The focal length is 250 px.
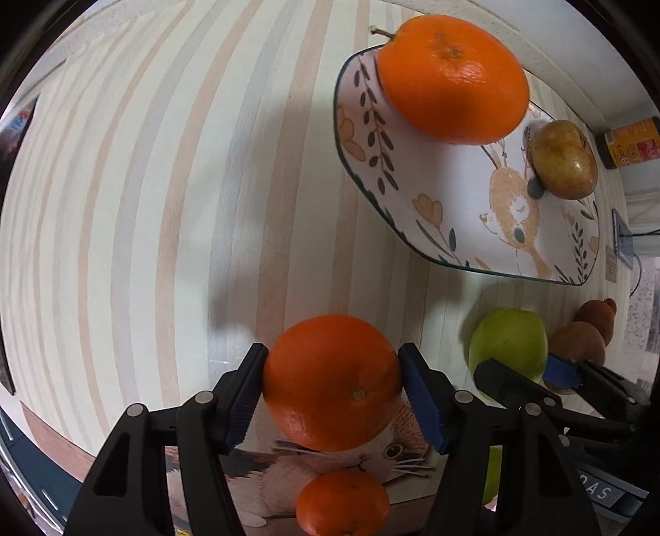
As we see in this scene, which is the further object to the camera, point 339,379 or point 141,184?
point 141,184

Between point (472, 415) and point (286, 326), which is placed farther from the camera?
point (286, 326)

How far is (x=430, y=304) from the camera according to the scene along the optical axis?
14.5 cm

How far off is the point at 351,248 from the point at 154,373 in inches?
5.71

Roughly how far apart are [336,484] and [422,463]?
0.257 feet

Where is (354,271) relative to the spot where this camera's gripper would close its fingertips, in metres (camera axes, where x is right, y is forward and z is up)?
(0.012, 0.007, 0.040)

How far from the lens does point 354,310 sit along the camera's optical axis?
5.44 inches

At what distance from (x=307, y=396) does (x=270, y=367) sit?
19 mm

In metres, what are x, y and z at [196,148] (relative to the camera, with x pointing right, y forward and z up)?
(-0.081, 0.121, 0.079)

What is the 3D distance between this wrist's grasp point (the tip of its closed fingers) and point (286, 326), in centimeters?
2.6

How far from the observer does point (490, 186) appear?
5.55 inches

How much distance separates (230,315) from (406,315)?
0.100 m

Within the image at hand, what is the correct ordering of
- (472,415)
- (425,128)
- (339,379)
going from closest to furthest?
(472,415), (339,379), (425,128)

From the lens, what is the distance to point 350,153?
0.354 feet

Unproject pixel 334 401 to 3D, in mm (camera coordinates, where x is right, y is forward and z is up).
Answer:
(1, 83, -43)

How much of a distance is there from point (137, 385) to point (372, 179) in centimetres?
19.1

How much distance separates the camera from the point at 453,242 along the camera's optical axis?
0.417 feet

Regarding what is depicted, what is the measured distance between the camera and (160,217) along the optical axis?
0.395 ft

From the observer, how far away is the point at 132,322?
0.120 metres

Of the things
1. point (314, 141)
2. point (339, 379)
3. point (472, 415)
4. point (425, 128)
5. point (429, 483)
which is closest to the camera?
point (472, 415)

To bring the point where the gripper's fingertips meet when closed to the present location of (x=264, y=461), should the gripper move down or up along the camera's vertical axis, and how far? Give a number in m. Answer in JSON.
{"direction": "down", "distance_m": 0.088}

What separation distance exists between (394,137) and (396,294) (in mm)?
93

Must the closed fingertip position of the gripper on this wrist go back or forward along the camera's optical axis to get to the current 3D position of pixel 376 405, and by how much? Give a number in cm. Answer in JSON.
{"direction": "back", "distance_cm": 4.3}

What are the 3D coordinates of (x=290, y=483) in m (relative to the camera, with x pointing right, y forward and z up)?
(-0.030, 0.138, -0.147)

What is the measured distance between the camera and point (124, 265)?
0.386 feet

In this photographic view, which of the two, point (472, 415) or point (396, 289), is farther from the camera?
point (396, 289)

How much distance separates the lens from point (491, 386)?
105 millimetres
